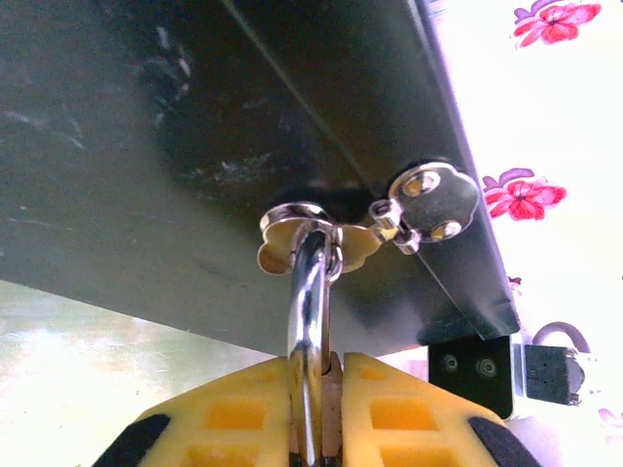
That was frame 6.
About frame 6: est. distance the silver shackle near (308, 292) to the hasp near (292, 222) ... 12 millimeters
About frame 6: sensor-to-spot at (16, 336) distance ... 105 millimeters
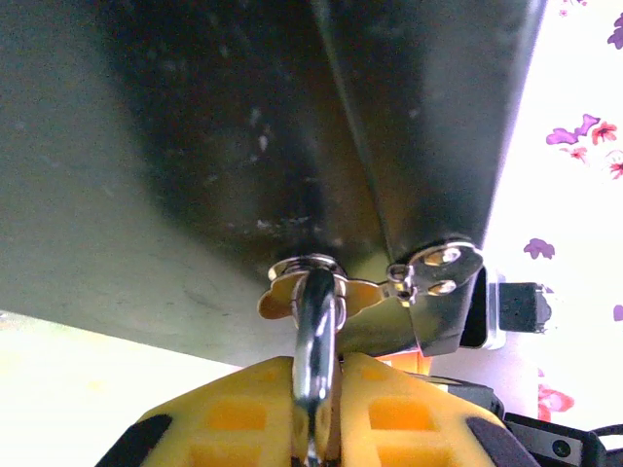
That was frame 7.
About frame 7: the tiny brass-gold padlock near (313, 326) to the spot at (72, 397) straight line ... 97 millimeters
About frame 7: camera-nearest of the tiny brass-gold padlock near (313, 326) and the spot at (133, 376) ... the tiny brass-gold padlock near (313, 326)
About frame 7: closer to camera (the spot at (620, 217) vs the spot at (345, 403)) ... the spot at (345, 403)
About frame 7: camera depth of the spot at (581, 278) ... 545 millimeters
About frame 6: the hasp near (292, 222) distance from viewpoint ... 64 millimeters
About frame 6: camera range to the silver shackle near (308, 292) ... 61 millimeters
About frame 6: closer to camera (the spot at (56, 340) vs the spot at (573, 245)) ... the spot at (56, 340)
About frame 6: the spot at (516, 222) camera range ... 583 millimeters
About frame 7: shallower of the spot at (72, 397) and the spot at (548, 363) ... the spot at (72, 397)
